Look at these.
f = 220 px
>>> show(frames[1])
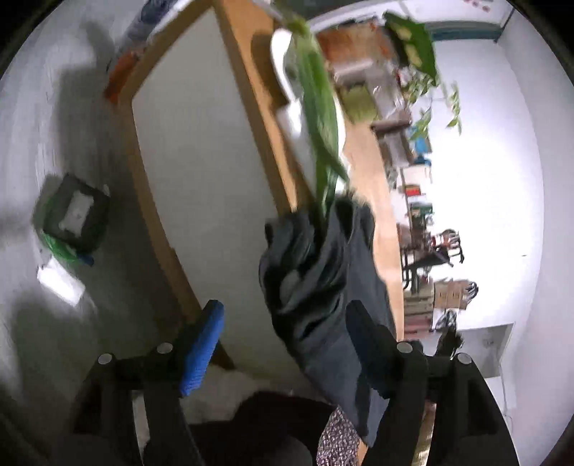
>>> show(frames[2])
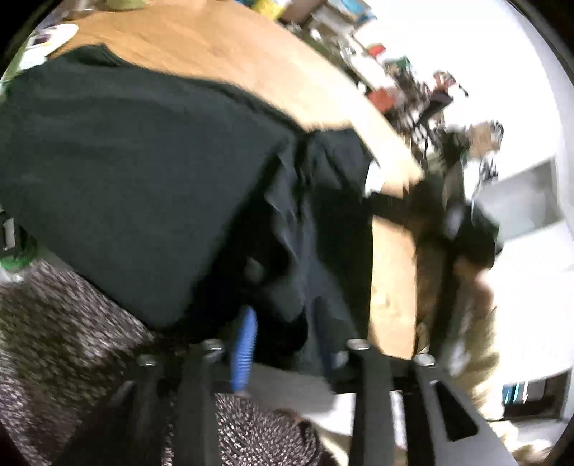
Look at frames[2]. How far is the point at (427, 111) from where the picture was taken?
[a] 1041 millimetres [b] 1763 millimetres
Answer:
[b]
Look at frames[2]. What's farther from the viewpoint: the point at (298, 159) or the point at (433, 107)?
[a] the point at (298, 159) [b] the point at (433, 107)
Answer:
[b]
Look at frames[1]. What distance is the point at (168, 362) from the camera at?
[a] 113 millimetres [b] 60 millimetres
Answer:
[b]
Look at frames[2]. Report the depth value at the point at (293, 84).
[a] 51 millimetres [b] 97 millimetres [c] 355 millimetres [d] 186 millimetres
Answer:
[c]
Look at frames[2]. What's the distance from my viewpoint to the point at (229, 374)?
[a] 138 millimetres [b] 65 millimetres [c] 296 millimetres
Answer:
[b]
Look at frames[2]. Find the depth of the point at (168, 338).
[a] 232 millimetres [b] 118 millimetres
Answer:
[b]
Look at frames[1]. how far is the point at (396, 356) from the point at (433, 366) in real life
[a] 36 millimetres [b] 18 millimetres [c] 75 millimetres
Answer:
[b]
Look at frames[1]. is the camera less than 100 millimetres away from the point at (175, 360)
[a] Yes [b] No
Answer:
[a]
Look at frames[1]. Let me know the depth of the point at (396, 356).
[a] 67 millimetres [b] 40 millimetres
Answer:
[a]
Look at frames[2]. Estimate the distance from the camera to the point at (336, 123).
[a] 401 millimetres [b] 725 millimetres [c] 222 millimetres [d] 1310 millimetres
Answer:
[a]
